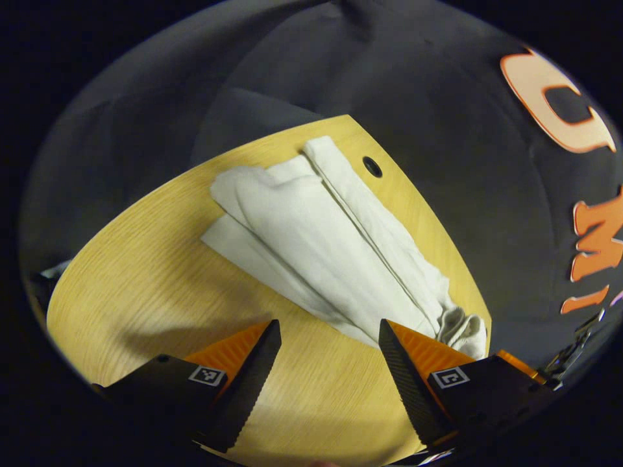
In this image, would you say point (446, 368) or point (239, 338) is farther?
point (239, 338)

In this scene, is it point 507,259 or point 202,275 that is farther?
point 507,259

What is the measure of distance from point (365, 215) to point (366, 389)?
305 millimetres

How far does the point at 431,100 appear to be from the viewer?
336mm

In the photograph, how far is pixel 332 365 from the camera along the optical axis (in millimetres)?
201

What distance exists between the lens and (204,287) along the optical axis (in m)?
0.171

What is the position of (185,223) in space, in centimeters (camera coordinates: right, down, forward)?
(-12.8, -1.2, 18.2)

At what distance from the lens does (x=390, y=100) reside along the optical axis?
39.4cm

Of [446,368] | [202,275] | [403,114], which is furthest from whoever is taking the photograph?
[403,114]

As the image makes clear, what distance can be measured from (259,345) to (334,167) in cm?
28.8

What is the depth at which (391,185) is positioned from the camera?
46.0cm

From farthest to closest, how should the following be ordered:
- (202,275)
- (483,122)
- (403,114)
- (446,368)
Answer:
(403,114)
(483,122)
(202,275)
(446,368)

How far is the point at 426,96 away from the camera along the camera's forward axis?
0.333 m

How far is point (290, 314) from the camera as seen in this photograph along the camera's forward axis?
20.6 centimetres

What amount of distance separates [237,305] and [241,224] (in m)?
0.094

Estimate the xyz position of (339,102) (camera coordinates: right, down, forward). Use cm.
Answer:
(6.6, -39.6, 44.7)

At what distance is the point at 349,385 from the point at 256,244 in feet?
0.773

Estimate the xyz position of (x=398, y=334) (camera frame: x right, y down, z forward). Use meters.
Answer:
(0.057, 0.077, 0.114)

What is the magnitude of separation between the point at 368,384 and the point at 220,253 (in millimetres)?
276

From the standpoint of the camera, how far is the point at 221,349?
0.314 feet

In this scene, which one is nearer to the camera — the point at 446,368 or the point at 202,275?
the point at 446,368

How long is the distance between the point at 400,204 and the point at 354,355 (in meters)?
0.377

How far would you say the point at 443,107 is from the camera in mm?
334
